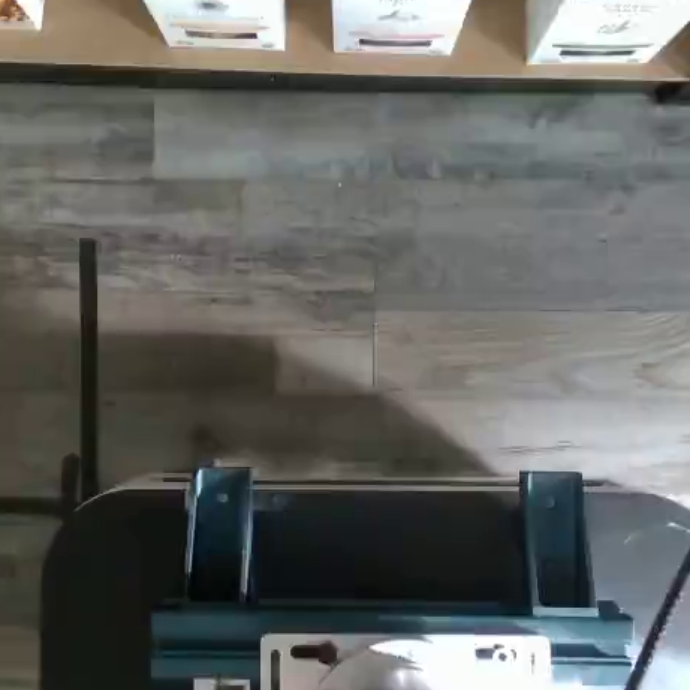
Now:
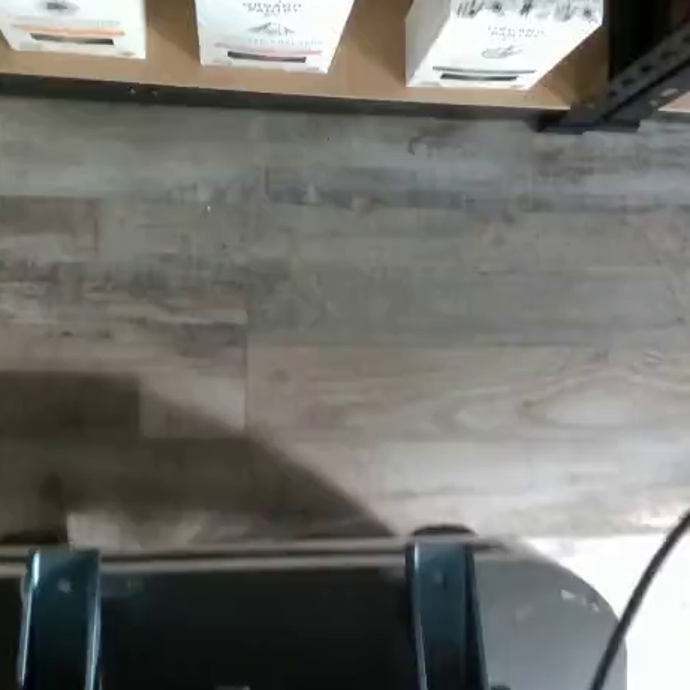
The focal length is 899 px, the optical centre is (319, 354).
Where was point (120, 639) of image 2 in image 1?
[269, 547]
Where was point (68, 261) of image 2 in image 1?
[214, 235]
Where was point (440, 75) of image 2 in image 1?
[560, 52]
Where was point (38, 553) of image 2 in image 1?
[200, 469]
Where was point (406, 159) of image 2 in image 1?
[527, 133]
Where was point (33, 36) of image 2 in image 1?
[188, 34]
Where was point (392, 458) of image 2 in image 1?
[511, 416]
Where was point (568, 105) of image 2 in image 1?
[686, 77]
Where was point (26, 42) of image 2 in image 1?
[181, 39]
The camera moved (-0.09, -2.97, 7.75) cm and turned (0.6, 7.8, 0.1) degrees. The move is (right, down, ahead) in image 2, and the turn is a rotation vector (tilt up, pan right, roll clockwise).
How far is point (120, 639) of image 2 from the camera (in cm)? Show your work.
In image 1: (269, 547)
Lens distortion: small
Without the rotation = (269, 547) rotated by (-0.6, -7.8, -0.1) degrees = (145, 560)
Shift in y = 560 − 639 = -79 px
Pixels from centre = 560 − 354 = 206 px
Depth = (focal length × move down − pixels from centre × move ahead) / shift = (899 × (-2.97) − 206 × 7.75) / (-79) = (-2670.03 − 1596.5) / (-79) = -4266.53 / (-79) = 54.0 cm
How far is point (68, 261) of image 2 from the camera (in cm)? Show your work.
In image 1: (214, 235)
Lens distortion: small
Without the rotation = (214, 235) rotated by (-0.6, -7.8, -0.1) degrees = (87, 242)
Shift in x = 87 − 68 = 19 px
Pixels from centre = 87 − 319 = -232 px
Depth = (focal length × move right − pixels from centre × move ahead) / shift = (899 × (-0.09) − (-232) × 7.75) / 19 = (-80.91 − (-1798)) / 19 = 1717.09 / 19 = 90.4 cm
